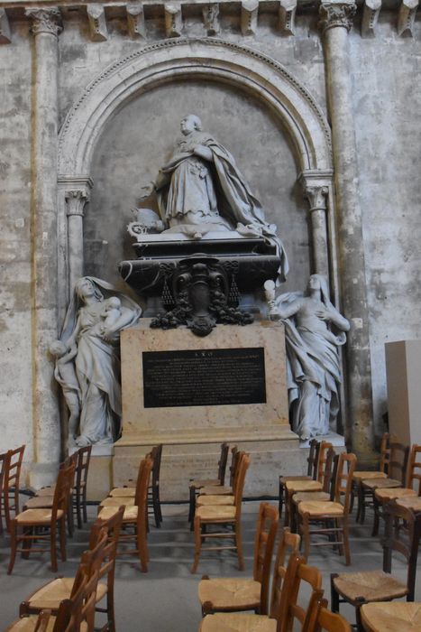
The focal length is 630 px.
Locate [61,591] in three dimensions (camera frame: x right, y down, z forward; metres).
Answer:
(-0.83, 1.54, 3.51)

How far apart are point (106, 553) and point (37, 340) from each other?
6.00m

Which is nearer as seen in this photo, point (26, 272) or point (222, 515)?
point (222, 515)

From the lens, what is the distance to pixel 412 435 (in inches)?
296

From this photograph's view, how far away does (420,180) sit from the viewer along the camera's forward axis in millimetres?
9539

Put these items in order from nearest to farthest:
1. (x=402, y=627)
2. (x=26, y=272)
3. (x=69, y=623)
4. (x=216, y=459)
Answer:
(x=69, y=623), (x=402, y=627), (x=216, y=459), (x=26, y=272)

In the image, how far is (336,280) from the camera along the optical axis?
30.3 ft

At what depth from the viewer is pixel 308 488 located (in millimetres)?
5816

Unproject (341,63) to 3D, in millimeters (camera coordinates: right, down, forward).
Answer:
(1965, -3788, 9438)

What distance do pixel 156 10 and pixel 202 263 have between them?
170 inches

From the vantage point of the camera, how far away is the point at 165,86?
399 inches

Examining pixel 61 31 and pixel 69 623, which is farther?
pixel 61 31

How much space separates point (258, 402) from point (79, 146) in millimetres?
4713

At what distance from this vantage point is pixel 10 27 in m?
9.68

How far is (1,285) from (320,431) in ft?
16.2

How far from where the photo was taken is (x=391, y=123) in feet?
31.7

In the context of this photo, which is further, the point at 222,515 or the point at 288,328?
the point at 288,328

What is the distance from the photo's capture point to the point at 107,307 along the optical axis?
845 cm

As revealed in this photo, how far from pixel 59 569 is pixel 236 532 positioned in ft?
4.81

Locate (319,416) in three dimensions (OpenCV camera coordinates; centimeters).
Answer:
(144, 133, 831)

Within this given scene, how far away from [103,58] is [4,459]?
6526mm

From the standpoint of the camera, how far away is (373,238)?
9.41m

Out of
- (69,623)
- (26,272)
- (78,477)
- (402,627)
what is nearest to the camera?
(69,623)
